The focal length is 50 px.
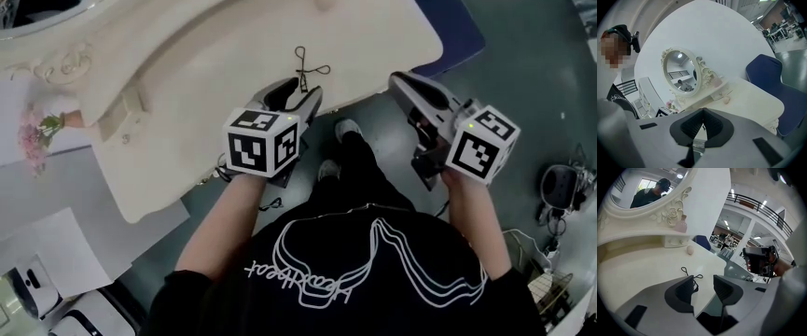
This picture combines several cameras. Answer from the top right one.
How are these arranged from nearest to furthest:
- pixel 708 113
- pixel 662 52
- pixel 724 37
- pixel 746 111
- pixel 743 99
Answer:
pixel 708 113
pixel 746 111
pixel 743 99
pixel 724 37
pixel 662 52

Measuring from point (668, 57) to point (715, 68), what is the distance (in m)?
0.656

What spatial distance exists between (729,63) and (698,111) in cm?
48.9

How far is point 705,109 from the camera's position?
102 mm

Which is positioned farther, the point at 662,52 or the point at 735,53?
the point at 662,52

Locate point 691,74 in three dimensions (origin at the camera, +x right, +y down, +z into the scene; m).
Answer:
(-0.117, -0.106, 0.587)

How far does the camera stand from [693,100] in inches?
24.82

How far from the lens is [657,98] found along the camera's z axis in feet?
3.008

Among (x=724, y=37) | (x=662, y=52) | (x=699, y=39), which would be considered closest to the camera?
(x=724, y=37)

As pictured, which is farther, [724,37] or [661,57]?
[661,57]

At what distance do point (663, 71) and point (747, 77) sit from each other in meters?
1.027

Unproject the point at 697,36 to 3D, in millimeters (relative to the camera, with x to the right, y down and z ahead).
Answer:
(-51, -490, 425)

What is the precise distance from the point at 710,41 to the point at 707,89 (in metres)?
0.480

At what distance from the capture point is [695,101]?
1.628 feet

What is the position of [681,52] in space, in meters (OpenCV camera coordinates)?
(-0.233, -0.355, 0.526)

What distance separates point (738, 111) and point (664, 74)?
0.881m

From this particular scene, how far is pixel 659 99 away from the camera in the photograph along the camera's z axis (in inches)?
37.42

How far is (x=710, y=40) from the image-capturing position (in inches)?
16.12

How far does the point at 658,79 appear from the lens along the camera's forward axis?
810mm

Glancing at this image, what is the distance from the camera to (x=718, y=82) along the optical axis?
0.384m

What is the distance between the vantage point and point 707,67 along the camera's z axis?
47.5 cm

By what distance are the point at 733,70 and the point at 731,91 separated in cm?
20.9

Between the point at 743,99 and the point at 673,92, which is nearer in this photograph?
the point at 743,99
